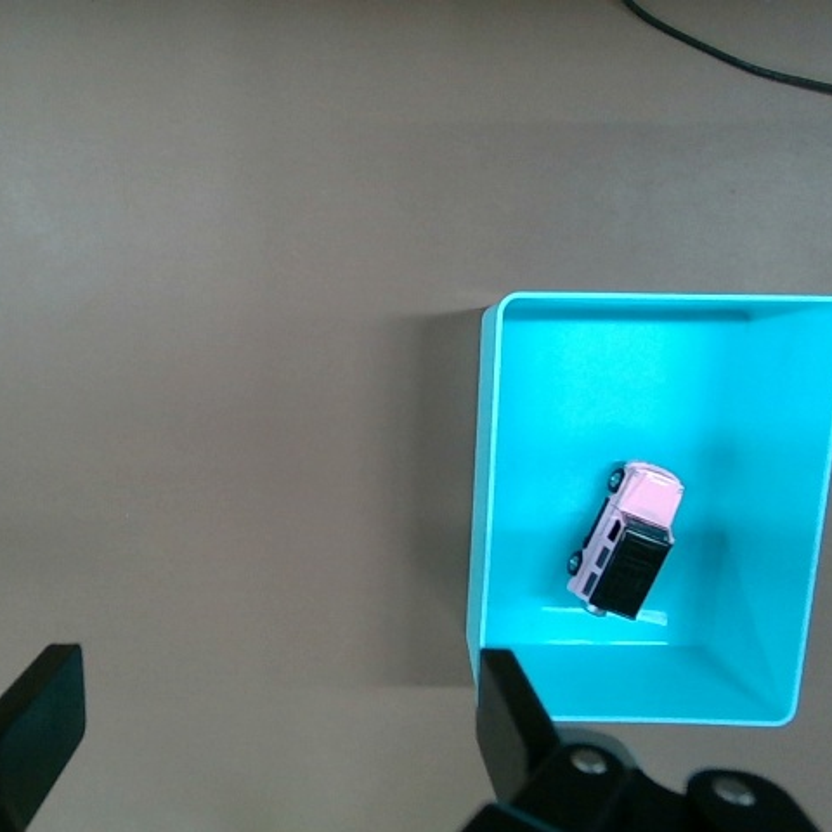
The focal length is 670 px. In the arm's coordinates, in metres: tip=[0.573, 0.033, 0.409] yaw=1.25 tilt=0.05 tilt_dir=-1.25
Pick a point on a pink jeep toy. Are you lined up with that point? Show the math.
Pink jeep toy: at (614, 567)
Where the gripper would land: (331, 423)
Gap right in the image ~ 0.213 m
Gap up in the image ~ -0.102 m
Image right, in the arm's axes = (cos(yaw), sin(yaw)) = (cos(1.25), sin(1.25)) = (0.315, 0.949)
Image up, in the arm's axes = (-sin(yaw), cos(yaw)) = (-0.949, 0.315)
Move = gap right * image right + gap up * image up = 0.213 * (0.315, 0.949) + (-0.102) * (-0.949, 0.315) = (0.164, 0.170) m
Target = tip + move = (0.573, 0.033) + (0.164, 0.170) = (0.737, 0.203) m
Length of the move = sqrt(0.164**2 + 0.170**2) = 0.236 m
Lined up (within 0.02 m)? 0.236 >= 0.02, so no
